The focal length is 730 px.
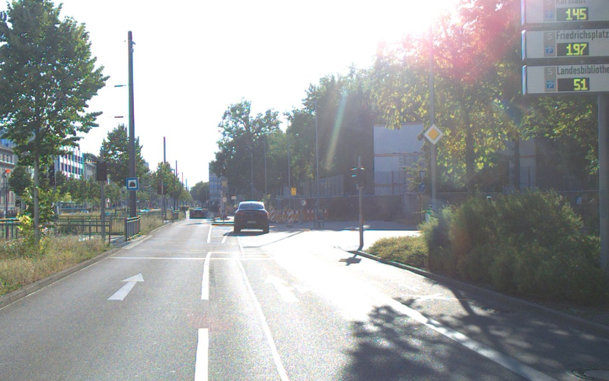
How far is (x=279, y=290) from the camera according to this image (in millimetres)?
13624

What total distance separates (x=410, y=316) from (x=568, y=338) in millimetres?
2372

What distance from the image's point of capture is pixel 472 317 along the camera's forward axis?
35.2 ft

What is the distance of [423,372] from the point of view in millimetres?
6945

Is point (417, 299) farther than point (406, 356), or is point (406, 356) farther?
point (417, 299)

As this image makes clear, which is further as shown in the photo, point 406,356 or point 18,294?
point 18,294

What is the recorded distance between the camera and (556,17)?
1262 centimetres

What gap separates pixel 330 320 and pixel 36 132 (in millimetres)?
12288

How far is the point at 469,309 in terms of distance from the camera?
1151 centimetres

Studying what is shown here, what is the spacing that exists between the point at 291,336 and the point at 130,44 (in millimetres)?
30614

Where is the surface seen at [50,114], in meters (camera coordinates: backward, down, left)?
(-18.66, -1.88, 6.57)

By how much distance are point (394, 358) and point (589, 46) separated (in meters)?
7.58

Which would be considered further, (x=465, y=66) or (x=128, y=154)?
(x=128, y=154)

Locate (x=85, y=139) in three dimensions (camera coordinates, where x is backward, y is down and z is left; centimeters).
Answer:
(-1919, -130, 582)

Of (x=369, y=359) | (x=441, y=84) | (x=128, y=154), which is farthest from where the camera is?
(x=128, y=154)

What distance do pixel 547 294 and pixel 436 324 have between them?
10.0 ft

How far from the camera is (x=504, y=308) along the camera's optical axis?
11.9 meters

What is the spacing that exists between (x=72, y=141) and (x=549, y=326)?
534 inches

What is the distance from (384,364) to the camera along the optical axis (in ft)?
23.9

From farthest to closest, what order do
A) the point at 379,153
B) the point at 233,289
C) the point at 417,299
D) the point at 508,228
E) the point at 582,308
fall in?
the point at 379,153
the point at 508,228
the point at 233,289
the point at 417,299
the point at 582,308

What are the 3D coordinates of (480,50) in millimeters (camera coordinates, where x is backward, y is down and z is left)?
(-23454, -4195, -5507)

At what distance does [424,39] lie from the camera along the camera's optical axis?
76.3 feet

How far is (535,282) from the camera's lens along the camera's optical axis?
1228 centimetres
